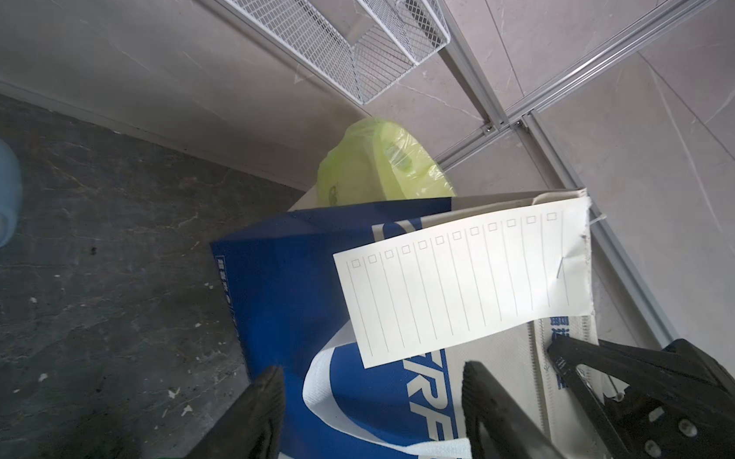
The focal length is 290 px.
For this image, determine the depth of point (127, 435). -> 30.6 cm
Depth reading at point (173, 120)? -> 46.4 cm
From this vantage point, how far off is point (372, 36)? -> 39.1 cm
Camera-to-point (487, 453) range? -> 8.3 cm
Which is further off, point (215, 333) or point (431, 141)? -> point (431, 141)
